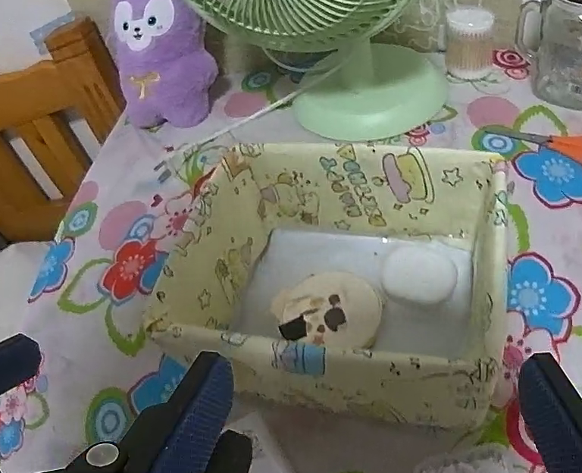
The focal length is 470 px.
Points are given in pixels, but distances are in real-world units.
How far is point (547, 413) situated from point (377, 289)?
0.827 ft

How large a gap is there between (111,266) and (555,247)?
404 mm

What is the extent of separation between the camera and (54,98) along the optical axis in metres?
0.635

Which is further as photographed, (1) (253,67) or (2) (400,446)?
(1) (253,67)

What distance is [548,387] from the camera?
0.089 meters

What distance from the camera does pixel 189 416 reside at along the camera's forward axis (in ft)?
0.303

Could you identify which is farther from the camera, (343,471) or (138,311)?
(138,311)

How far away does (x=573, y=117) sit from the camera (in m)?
0.414

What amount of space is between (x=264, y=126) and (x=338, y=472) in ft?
1.225

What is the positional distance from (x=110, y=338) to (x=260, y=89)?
13.95 inches

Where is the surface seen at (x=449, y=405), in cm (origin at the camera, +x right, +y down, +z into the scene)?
(8.2, 9.1, 22.8)

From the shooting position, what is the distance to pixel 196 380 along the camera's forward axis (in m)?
0.105

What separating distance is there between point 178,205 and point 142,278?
8.9 cm

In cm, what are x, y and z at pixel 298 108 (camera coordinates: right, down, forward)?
(0.6, -14.2, 51.0)

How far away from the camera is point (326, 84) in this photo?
1.643 feet

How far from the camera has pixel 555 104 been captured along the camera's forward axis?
43.3 cm

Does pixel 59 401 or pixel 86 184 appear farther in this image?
pixel 86 184

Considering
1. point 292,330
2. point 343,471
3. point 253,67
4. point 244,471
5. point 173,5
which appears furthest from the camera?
point 253,67

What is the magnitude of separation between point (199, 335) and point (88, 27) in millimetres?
514

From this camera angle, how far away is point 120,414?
33.7 cm

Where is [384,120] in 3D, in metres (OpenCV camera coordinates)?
(0.093, -0.119, 0.457)

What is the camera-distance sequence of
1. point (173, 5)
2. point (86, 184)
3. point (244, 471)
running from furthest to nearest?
point (86, 184) > point (173, 5) > point (244, 471)

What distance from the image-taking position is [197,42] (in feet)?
1.684
